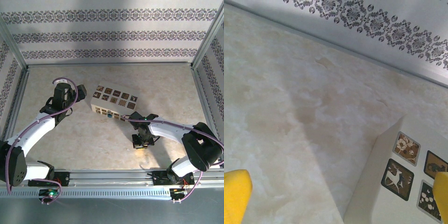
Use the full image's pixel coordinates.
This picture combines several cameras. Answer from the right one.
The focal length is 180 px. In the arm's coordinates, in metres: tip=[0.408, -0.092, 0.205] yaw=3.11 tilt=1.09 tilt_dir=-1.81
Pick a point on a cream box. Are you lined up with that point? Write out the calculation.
Cream box: at (379, 196)
Going straight down, the gripper lands at: (286, 213)
Offset right in the image ~ 0.088 m
Offset up in the image ~ 0.016 m
Image right, in the arm's axes = (cos(yaw), sin(yaw)) = (cos(3.11), sin(3.11)) = (-1.000, 0.032)
Image up, in the arm's axes = (-sin(yaw), cos(yaw)) = (-0.032, -1.000)
Move = offset right * image right + offset up * image up = 0.088 * (-1.000, 0.032) + 0.016 * (-0.032, -1.000) = (-0.089, -0.013) m
New position = tip + move = (0.408, -0.092) + (-0.089, -0.013) = (0.319, -0.105) m
Distance to move = sqrt((-0.089)**2 + (-0.013)**2) = 0.090 m
Lined up (within 0.02 m)? 0.090 >= 0.02, so no
